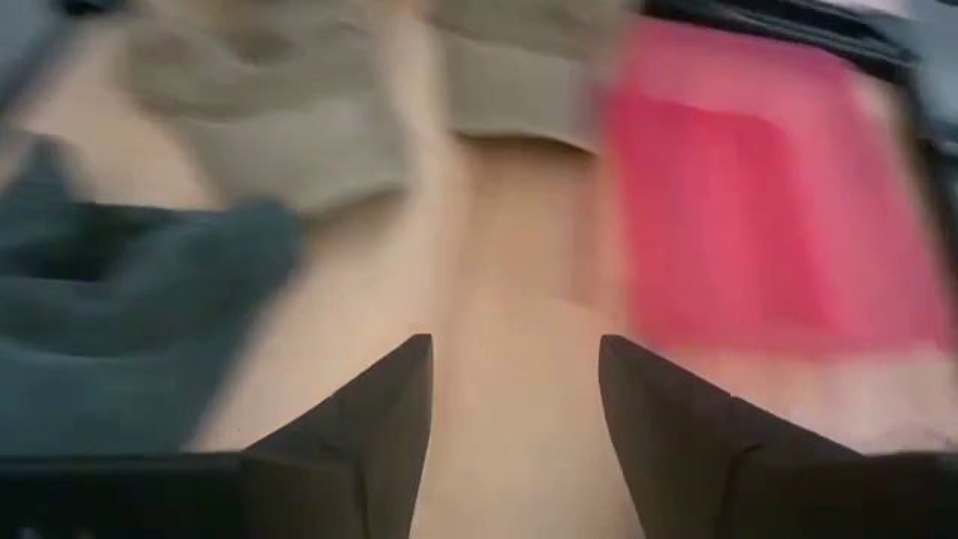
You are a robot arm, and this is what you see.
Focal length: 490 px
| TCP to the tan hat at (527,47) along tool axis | 12.5 in |
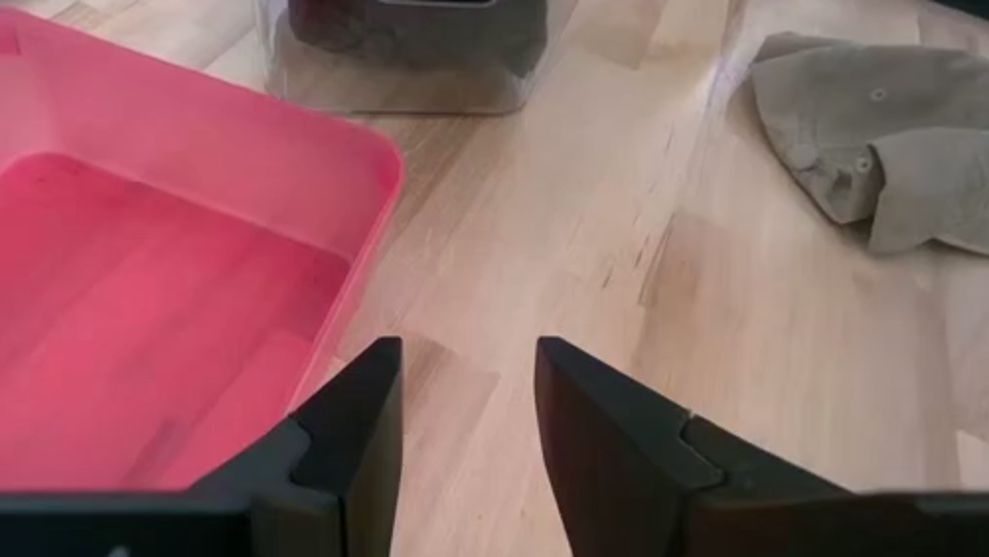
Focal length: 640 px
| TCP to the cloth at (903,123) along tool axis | 10.3 in |
